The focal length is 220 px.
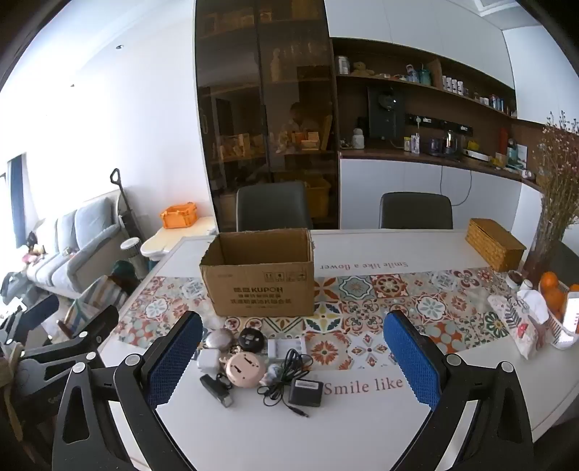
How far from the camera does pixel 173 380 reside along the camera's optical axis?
74mm

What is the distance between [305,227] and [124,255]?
57.09 inches

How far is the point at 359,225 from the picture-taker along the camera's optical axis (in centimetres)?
130.5

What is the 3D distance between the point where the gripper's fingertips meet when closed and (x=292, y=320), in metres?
0.37

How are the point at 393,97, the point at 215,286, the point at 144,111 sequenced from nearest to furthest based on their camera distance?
the point at 215,286, the point at 393,97, the point at 144,111

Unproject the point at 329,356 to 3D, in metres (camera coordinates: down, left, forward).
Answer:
(0.205, -0.070, 0.392)

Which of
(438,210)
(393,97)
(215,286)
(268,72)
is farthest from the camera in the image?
(393,97)

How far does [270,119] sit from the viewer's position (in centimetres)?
117.0

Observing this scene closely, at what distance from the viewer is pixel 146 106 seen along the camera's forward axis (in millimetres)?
1351

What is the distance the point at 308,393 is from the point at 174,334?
302 mm

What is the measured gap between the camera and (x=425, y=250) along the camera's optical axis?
68.4 cm

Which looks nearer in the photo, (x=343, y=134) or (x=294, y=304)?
(x=294, y=304)

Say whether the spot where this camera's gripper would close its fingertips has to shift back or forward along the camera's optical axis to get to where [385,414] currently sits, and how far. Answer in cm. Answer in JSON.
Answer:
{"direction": "forward", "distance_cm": 14.0}

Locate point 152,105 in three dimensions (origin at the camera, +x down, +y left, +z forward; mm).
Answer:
(-1250, 1227, 1354)

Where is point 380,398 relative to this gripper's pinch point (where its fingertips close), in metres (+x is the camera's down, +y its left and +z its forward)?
(0.218, -0.148, 0.169)

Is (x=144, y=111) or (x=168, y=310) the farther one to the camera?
(x=144, y=111)

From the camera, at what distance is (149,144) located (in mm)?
1529

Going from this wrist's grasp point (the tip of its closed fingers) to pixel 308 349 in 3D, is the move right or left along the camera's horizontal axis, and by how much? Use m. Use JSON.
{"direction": "right", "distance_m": 0.029}

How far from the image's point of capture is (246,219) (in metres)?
1.16

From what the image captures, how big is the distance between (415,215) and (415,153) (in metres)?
0.67

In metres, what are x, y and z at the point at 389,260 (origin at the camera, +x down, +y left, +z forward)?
(0.035, -0.303, 0.653)

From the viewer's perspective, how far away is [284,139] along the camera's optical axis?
1.25 metres

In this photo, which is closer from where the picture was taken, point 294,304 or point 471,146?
point 294,304

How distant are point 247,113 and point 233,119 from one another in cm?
9.6

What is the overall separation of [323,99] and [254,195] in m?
0.70

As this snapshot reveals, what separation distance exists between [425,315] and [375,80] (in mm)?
1427

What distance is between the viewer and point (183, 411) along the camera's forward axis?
28.6 centimetres
